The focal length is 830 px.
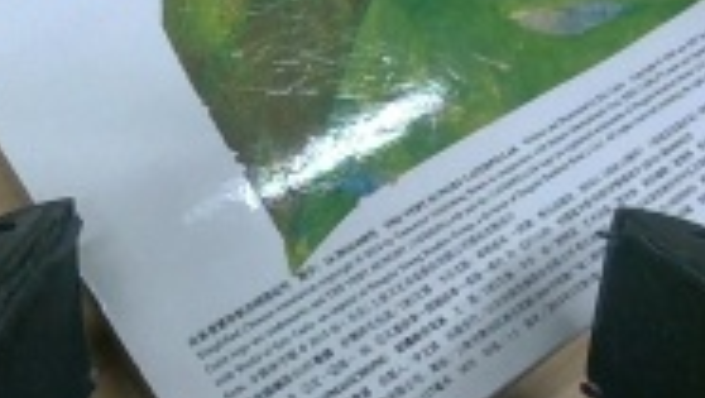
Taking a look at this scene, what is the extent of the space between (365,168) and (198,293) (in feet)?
0.085

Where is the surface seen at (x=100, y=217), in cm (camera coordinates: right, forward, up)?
(-2.9, 9.3, -0.2)

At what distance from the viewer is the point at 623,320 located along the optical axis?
88 mm

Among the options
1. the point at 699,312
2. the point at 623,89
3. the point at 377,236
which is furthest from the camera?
the point at 623,89

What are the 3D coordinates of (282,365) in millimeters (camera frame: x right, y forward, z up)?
(-8, 89, -18)

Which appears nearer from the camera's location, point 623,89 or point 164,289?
point 164,289

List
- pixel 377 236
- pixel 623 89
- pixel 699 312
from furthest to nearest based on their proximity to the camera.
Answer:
pixel 623 89 > pixel 377 236 > pixel 699 312

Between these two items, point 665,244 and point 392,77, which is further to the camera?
point 392,77

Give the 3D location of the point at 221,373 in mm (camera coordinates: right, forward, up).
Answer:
(-14, 87, -19)

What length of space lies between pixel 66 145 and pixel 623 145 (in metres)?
0.071

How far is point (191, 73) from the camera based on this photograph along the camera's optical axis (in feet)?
0.339

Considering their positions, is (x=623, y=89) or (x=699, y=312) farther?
(x=623, y=89)

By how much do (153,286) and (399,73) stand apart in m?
0.043

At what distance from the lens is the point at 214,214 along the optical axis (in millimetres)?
95

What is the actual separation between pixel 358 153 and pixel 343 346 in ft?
0.081

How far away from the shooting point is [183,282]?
0.091 m

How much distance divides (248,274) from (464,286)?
25 millimetres

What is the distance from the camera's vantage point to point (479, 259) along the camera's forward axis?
0.099 meters

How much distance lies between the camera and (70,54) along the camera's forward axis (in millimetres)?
102

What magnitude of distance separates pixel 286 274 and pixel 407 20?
0.139ft

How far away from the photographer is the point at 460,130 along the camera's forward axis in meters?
0.107

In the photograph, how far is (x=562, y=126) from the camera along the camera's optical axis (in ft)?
0.365

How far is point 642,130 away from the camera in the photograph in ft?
0.375
